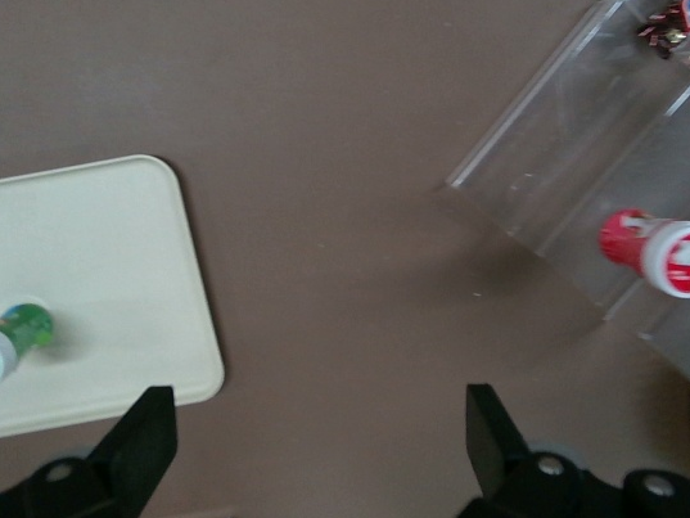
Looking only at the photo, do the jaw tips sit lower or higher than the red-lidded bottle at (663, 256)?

Lower

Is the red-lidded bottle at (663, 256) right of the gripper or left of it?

Right

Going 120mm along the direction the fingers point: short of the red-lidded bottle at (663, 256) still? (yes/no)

Yes

